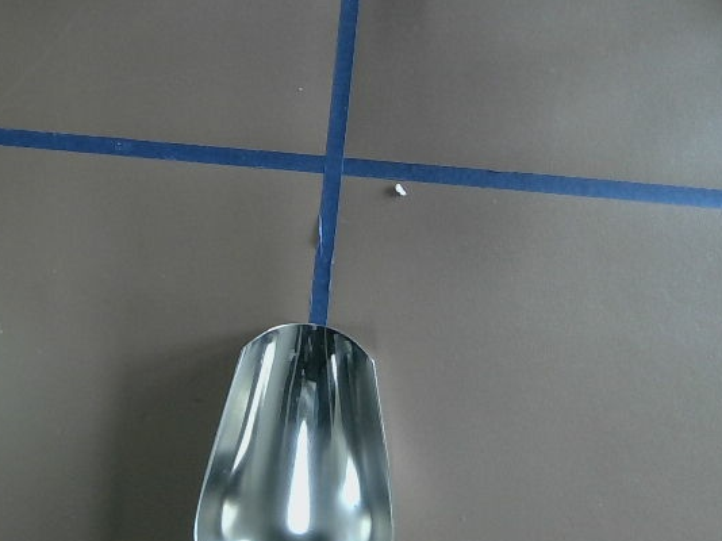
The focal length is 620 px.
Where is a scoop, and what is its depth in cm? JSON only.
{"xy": [294, 455], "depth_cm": 32.3}
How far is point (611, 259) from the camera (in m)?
0.34
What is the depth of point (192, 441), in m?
0.35
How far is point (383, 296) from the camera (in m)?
0.35
